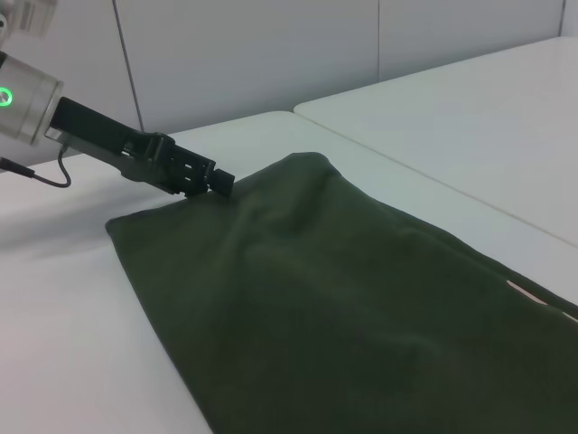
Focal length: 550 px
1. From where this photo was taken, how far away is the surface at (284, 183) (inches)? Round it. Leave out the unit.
21
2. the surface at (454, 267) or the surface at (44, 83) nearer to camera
surface at (454, 267)
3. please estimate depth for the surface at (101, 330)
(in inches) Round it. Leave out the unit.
15
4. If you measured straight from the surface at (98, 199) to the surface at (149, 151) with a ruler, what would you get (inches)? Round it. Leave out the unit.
4
